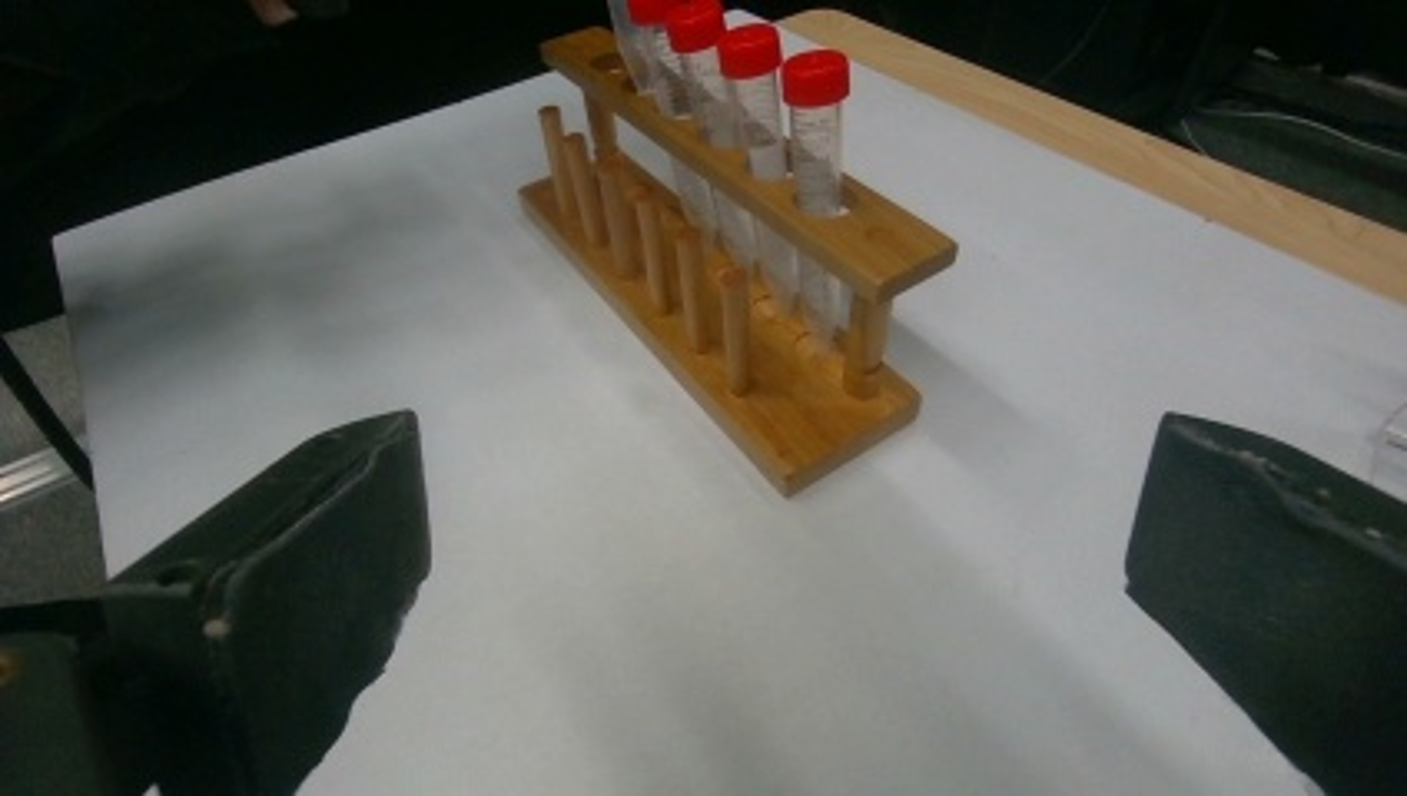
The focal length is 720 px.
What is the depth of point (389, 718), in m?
0.222
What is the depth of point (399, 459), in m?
0.079
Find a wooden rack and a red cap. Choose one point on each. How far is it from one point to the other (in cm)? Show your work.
Wooden rack: at (804, 396), depth ≈ 28.4 cm
Red cap: at (814, 71), depth ≈ 21.6 cm
Gap in the image plane ≈ 9.8 cm
Depth gap = 28.4 - 21.6 = 6.8 cm
Distance = sqrt(gap in the image plane^2 + depth gap^2) = sqrt(9.8^2 + 6.8^2) = 11.9 cm
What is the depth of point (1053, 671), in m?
0.222
